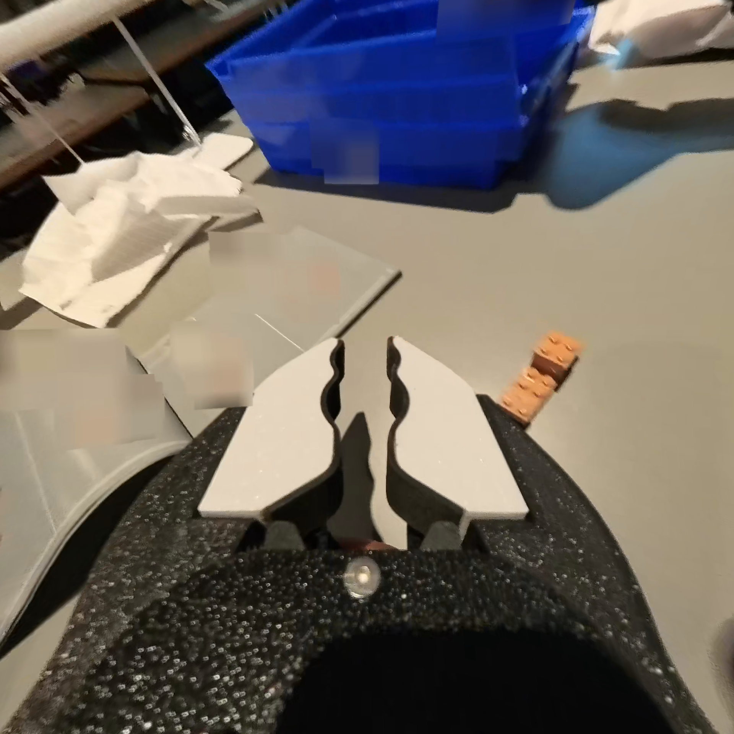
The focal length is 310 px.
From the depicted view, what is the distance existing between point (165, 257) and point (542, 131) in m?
0.382

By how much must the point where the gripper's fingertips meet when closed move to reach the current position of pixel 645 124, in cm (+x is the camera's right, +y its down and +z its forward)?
(23.4, -19.3, 11.5)

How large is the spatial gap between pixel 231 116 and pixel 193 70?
1273mm

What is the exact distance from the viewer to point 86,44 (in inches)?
63.19

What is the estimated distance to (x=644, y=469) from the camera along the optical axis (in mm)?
136

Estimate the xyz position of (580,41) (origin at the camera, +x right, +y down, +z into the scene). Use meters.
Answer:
(0.178, -0.272, 0.257)

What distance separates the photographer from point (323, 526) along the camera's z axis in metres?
0.154

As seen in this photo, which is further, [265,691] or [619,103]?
[619,103]

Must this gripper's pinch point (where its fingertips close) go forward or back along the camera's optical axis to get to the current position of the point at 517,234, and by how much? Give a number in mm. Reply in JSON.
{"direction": "forward", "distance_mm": 85}

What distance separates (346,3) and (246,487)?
21.30 inches

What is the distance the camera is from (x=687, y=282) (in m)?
0.177

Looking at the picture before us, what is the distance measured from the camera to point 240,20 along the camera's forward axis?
4.257 ft

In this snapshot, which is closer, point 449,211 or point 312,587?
point 312,587

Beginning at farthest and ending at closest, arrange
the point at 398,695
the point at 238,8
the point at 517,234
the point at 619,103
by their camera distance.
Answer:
the point at 238,8 → the point at 619,103 → the point at 517,234 → the point at 398,695

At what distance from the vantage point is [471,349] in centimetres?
18.7

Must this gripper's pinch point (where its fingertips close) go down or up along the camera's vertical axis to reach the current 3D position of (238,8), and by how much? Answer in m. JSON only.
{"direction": "up", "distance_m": 1.519}

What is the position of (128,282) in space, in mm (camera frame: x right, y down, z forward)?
(-232, -82, 299)

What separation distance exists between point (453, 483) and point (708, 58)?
48.2 cm

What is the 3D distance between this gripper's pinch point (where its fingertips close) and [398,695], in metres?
0.117

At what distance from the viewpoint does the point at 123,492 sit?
175 millimetres

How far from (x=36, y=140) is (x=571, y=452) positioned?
75.73 inches

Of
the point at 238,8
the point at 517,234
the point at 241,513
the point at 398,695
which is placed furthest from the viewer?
the point at 238,8

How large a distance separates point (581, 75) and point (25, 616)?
61.8cm

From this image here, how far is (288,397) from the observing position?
92 millimetres

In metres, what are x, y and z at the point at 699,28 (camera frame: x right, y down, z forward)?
(0.293, -0.298, 0.271)

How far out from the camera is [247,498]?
6.4 centimetres
